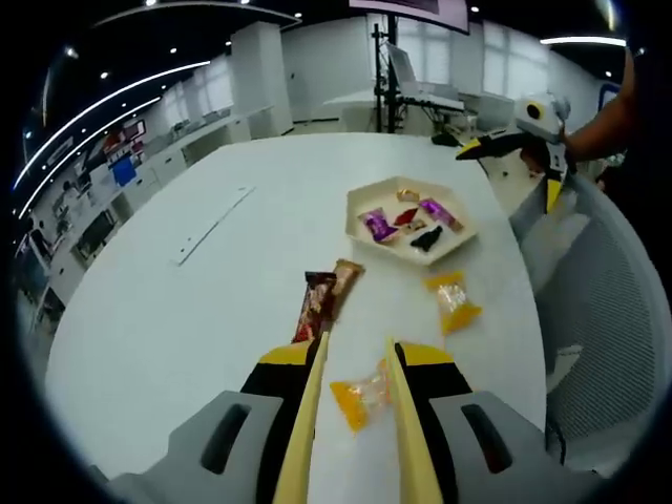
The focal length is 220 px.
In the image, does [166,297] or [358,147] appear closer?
[166,297]

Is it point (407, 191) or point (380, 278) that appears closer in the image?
point (380, 278)

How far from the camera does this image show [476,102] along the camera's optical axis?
295.7 cm

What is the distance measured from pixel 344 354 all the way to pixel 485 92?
476.7cm

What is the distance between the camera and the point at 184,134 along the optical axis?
120.50 inches

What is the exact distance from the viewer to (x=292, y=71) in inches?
135.50

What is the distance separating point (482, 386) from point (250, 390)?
214 millimetres

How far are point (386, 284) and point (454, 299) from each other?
8.6 centimetres

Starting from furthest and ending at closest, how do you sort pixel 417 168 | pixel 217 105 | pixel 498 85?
pixel 217 105
pixel 498 85
pixel 417 168

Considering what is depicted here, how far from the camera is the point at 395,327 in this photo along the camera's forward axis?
0.749ft

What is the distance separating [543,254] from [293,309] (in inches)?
15.80

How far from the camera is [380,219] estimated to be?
325 mm

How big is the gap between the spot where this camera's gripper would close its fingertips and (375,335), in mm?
111

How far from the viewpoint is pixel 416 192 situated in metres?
0.401

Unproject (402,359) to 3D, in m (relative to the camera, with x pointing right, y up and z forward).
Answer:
(0.022, -0.049, 0.087)

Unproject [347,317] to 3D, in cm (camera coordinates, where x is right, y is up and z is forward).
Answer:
(-0.6, -7.7, 24.2)

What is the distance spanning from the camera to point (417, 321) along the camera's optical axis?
23.0cm

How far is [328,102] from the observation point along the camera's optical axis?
1.959m

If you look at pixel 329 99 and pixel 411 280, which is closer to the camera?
pixel 411 280

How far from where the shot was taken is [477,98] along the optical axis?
9.522 ft

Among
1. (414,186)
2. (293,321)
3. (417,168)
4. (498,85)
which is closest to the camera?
(293,321)

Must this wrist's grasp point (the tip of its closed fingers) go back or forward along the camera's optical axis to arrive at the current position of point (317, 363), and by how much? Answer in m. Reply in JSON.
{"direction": "back", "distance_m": 0.041}

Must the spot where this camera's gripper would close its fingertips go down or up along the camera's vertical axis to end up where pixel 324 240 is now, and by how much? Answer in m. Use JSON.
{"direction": "up", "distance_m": 0.063}

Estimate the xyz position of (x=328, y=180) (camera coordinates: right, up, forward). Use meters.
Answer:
(-0.055, 0.158, 0.491)

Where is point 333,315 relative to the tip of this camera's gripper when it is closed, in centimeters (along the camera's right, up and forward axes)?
(-1.8, -2.4, 11.8)

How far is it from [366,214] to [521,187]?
2507 millimetres

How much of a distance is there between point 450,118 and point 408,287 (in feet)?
13.245
